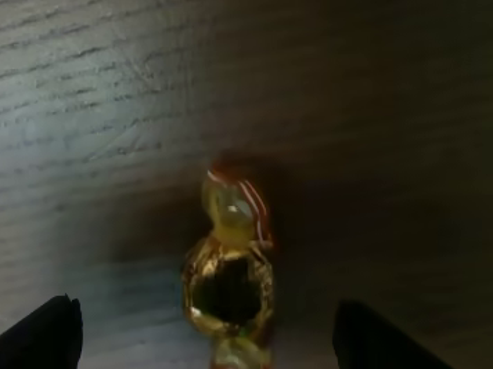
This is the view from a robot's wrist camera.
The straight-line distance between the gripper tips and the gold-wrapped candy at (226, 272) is 0.7 cm.
